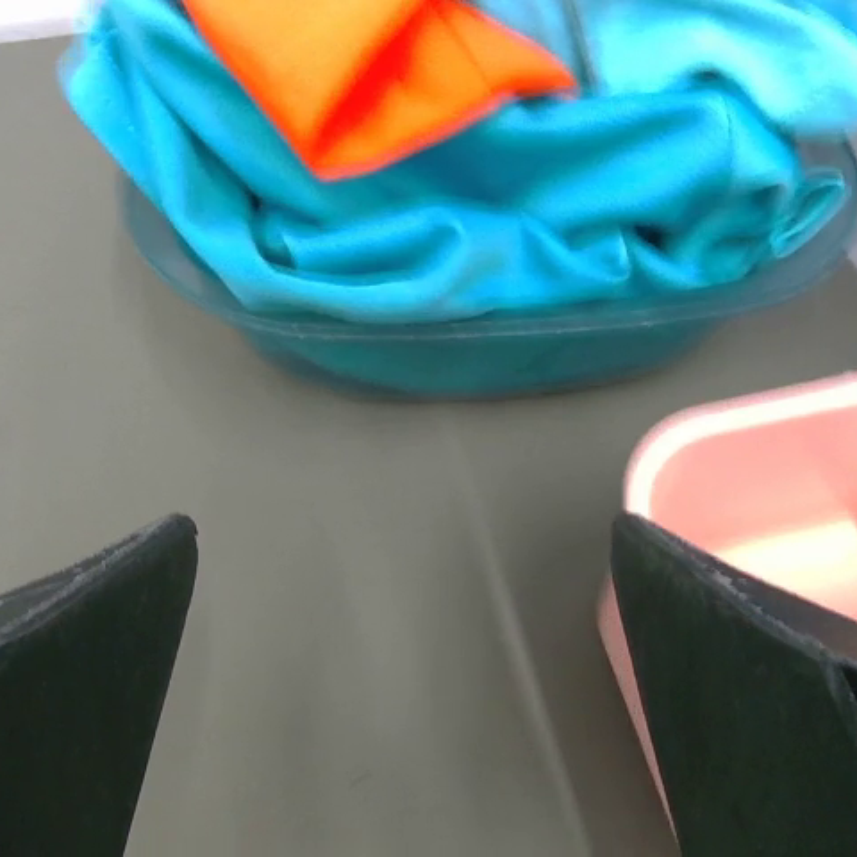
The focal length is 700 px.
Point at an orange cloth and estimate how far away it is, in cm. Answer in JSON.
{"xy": [366, 81], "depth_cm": 16.0}
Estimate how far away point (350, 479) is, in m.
0.259
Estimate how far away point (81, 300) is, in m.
0.307
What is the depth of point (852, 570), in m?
0.234
